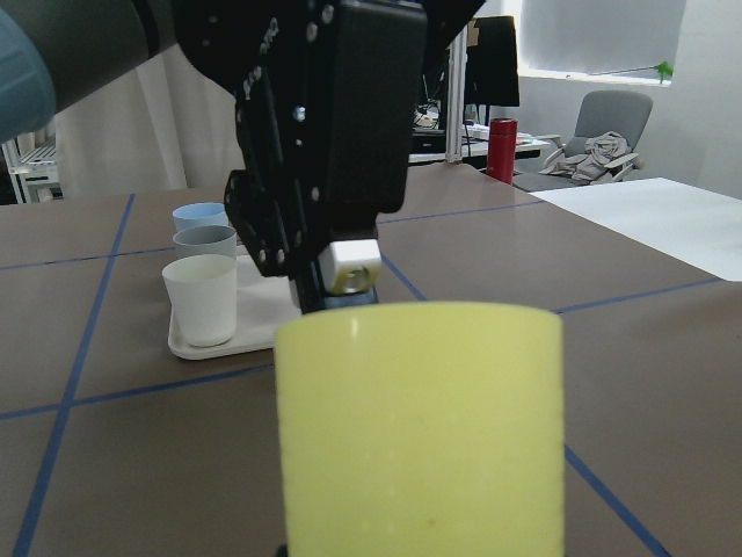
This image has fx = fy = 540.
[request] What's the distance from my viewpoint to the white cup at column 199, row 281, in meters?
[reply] around 0.542 m
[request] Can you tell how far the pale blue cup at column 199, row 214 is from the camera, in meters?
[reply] around 0.767 m
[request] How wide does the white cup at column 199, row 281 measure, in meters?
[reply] around 0.065 m
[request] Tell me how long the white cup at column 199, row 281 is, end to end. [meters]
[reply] around 0.101 m
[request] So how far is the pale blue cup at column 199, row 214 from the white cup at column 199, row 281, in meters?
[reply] around 0.255 m
